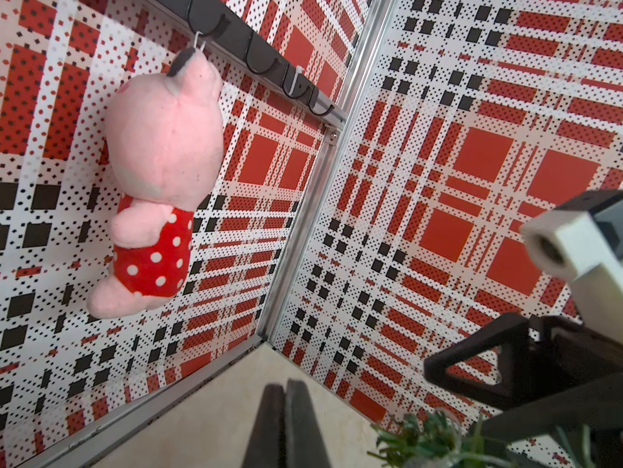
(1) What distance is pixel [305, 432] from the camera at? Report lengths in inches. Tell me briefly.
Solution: Relative to the camera, pixel [305, 432] sits at a depth of 3.0 inches.
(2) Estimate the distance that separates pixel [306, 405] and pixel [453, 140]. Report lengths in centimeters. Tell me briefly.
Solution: The estimated distance from pixel [453, 140] to pixel [306, 405] is 59.2 centimeters.
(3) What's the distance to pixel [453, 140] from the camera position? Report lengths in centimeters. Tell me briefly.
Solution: From the viewpoint of this photo, pixel [453, 140] is 58.5 centimeters away.
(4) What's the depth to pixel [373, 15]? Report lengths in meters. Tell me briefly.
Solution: The distance from the camera to pixel [373, 15] is 0.590 meters.
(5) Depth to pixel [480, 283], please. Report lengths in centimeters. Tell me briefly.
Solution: The camera is separated from pixel [480, 283] by 58.8 centimeters.
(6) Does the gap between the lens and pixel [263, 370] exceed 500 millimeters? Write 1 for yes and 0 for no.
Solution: 1
